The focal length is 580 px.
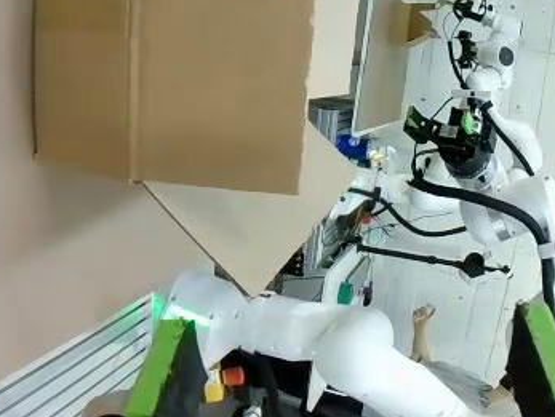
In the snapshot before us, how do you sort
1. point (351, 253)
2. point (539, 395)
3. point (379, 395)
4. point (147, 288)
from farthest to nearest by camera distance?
point (351, 253) > point (379, 395) > point (147, 288) > point (539, 395)

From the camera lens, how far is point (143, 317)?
94.9cm

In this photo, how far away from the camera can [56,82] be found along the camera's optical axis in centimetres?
41.8

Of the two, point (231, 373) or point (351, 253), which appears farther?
point (351, 253)

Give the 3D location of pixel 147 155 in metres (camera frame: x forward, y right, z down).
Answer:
(0.420, -0.096, -0.038)

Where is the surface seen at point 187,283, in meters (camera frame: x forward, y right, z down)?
(1.020, -0.159, 0.135)

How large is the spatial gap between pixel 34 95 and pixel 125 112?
9.0 centimetres

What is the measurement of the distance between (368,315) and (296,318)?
121 millimetres

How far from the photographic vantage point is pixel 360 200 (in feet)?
6.76

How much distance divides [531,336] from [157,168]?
34.1cm

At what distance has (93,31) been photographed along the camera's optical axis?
394mm

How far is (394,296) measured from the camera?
3401 millimetres

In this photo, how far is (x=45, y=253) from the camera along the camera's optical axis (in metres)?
0.49

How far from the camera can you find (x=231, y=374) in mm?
1147

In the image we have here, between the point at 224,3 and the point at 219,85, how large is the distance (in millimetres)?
56

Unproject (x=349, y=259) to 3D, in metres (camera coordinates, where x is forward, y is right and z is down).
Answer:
(2.336, 0.289, 0.210)

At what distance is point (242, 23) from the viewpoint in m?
0.37

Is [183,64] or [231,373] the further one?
[231,373]

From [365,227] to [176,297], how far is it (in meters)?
1.67

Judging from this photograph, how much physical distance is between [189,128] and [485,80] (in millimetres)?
703

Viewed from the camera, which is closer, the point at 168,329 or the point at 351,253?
the point at 168,329

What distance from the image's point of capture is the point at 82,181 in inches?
20.45

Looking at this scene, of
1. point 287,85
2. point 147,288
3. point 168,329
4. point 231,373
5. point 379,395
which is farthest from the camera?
point 231,373
